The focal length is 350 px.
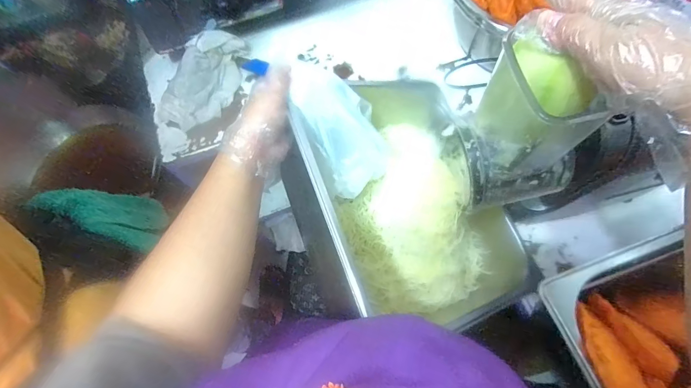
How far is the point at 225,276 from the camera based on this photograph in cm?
30.8

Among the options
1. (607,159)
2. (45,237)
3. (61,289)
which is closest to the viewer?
(607,159)

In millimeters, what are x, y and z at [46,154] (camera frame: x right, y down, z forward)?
(-613, -82, 708)

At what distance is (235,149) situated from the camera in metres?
0.354

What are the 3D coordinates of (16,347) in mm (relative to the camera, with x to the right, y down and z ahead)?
(-318, 148, 333)

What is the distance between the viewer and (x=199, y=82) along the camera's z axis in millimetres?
568

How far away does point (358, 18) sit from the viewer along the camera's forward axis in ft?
1.993

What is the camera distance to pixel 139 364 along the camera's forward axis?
0.228m

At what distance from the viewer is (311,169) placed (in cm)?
35.6

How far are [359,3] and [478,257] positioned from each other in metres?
0.467

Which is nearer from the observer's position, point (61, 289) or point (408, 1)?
point (61, 289)

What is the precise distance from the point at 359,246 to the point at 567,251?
0.280 metres

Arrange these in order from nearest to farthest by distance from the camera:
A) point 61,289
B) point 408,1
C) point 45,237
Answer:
1. point 61,289
2. point 45,237
3. point 408,1

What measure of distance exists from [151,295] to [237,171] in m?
0.135

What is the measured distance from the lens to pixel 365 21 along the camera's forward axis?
1.997ft

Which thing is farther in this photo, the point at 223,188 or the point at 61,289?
the point at 61,289

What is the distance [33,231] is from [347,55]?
1.704ft

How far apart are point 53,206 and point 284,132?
12.77 inches

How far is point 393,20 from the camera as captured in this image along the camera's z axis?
1.964 ft

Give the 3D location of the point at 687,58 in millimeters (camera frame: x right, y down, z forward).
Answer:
(177, -70, 178)

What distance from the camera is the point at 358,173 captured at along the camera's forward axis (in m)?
0.428

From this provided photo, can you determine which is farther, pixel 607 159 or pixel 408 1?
pixel 408 1

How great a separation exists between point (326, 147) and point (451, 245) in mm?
187
